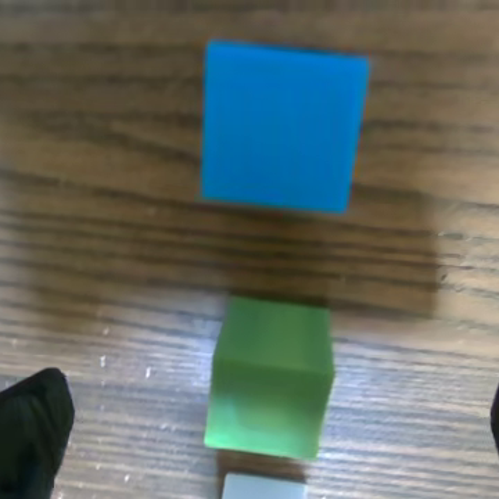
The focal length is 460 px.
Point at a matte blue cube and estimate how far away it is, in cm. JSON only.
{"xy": [283, 126], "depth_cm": 7.7}
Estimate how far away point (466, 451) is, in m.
0.135
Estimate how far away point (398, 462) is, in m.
0.137
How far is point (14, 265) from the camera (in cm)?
11.7
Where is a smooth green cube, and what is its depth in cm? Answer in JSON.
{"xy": [272, 377], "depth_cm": 9.6}
